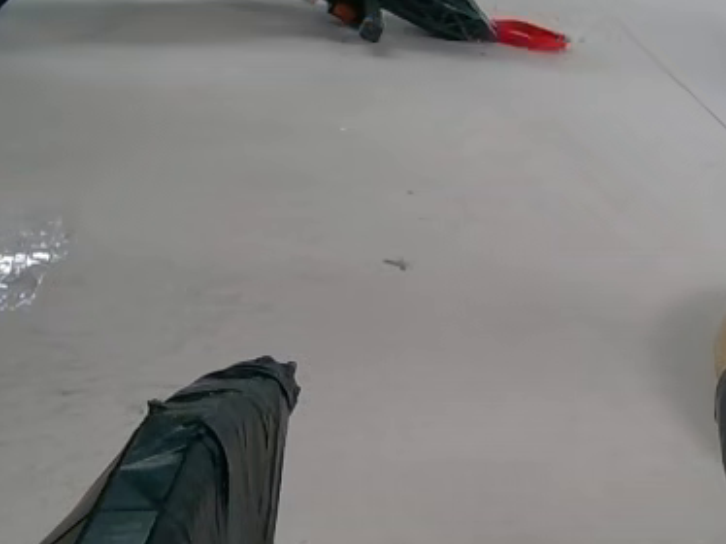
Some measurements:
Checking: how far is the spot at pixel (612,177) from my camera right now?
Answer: ~345 mm
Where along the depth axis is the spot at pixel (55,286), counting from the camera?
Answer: ~236 mm
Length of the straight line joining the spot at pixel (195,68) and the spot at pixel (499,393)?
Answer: ~241 mm
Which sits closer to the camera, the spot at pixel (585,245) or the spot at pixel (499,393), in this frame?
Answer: the spot at pixel (499,393)
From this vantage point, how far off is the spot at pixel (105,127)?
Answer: ~321 mm
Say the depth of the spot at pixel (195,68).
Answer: ~380 mm
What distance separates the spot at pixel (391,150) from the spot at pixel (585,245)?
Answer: ~95 mm
